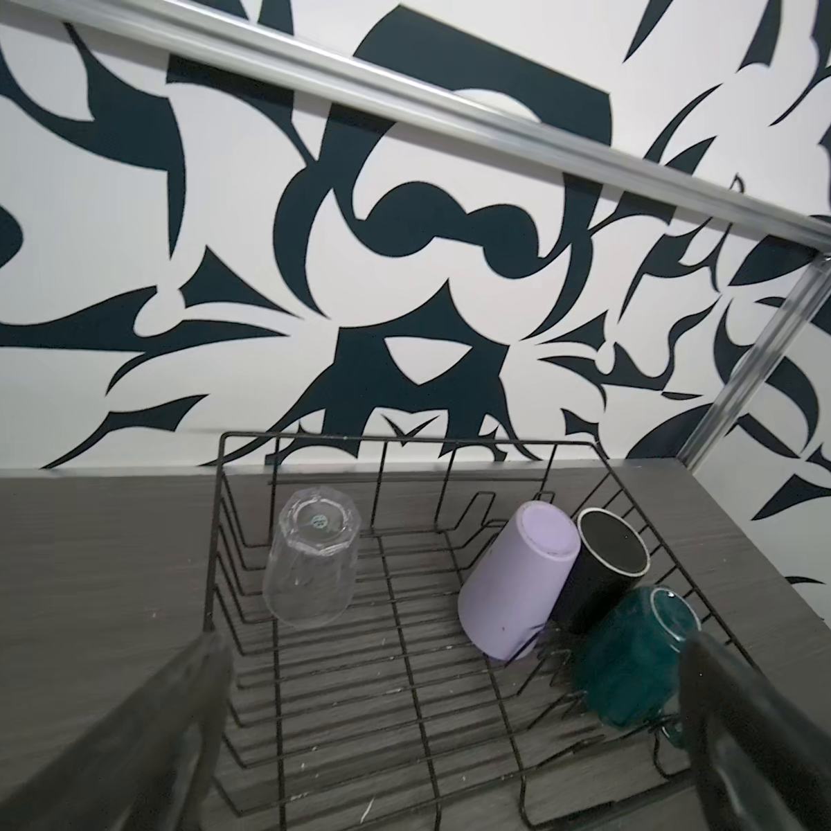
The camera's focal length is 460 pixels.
Find the gripper-frame vertical offset from the pointing axis to the dish rack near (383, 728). [inches] Just the number. Use signs: + is down.
Answer:
11.9
How far must you still advance to be level with the dish rack? [inches] Just the number.
Answer:
6.2
In this wrist-cam shot, is the dish rack right of the fingers? Yes or no?
Answer:
no
